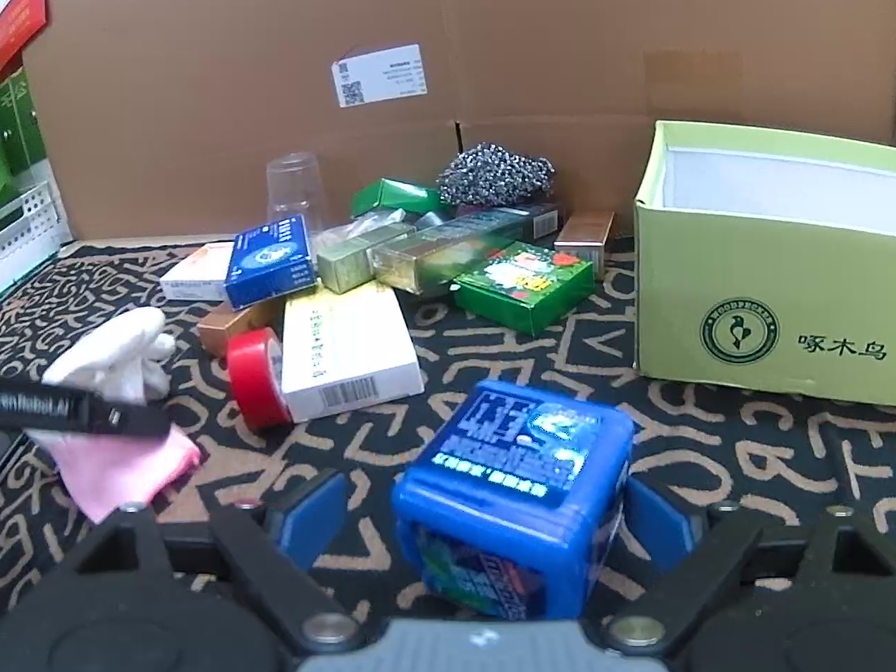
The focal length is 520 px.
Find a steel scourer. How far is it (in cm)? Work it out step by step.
Pixel: (496, 175)
Endpoints: (438, 174), (554, 174)
Apparent size = 554 - 438 = 116 px
True size ≈ 8.0 cm
Depth = focal length × true size / apparent size = 520 × 8.0 / 116 = 35.9 cm
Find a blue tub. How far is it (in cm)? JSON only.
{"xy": [516, 491], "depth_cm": 11.3}
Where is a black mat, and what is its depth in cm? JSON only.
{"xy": [832, 491], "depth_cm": 16.5}
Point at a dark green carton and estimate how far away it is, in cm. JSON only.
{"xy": [524, 283], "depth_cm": 28.6}
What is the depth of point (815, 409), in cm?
20.2
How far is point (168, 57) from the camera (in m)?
0.39
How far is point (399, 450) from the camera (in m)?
0.22
